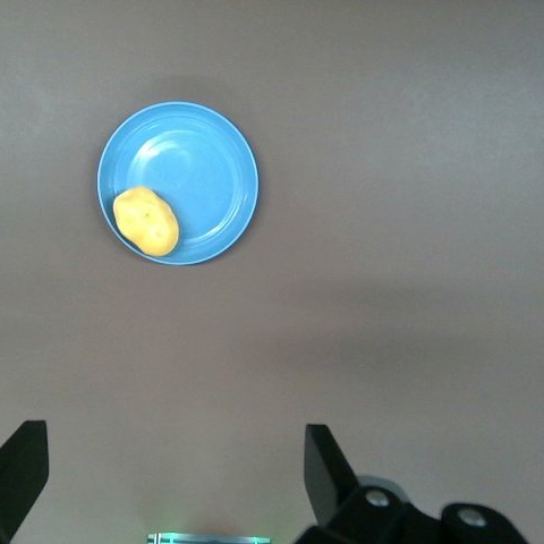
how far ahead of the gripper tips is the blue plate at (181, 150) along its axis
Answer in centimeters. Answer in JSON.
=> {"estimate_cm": 41.4}
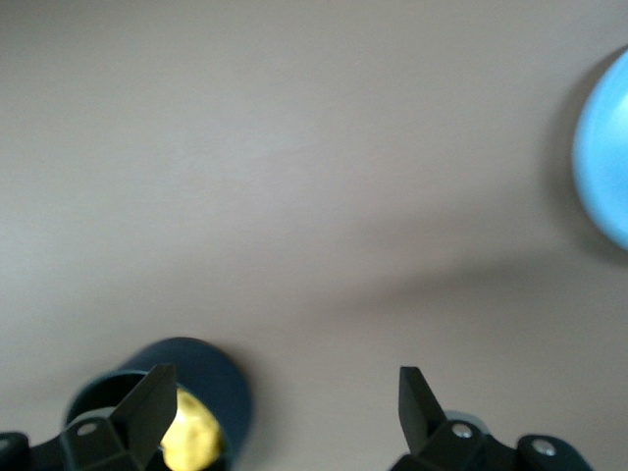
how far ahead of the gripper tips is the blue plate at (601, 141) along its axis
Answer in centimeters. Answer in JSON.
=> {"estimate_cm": 16.7}
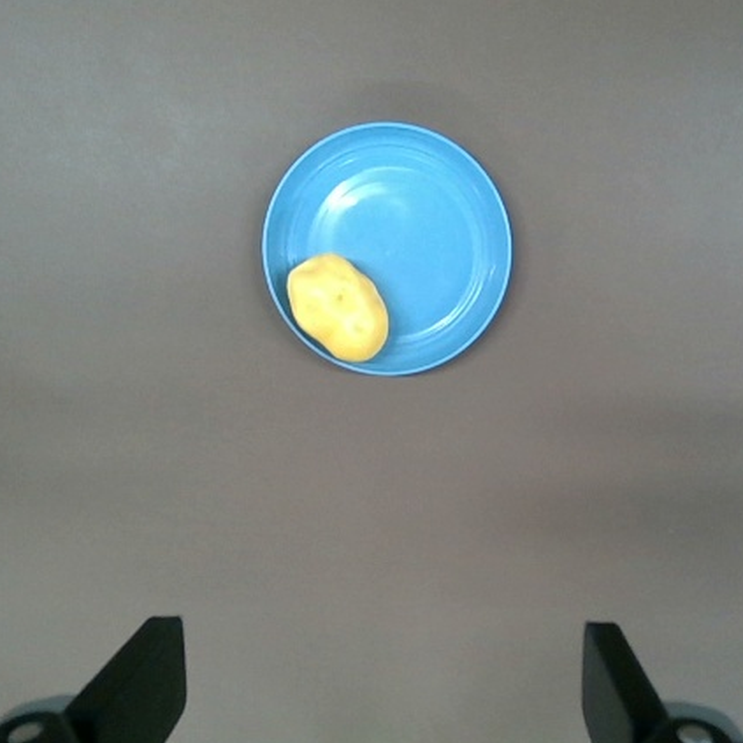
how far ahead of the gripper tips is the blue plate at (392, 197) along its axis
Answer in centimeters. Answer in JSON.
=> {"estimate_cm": 41.4}
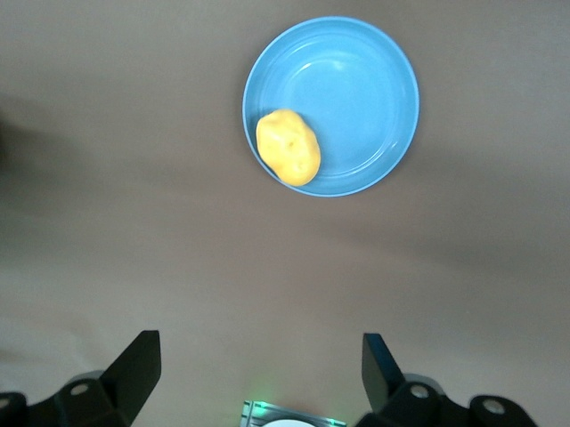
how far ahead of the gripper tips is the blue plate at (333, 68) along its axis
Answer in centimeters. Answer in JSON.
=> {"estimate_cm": 25.0}
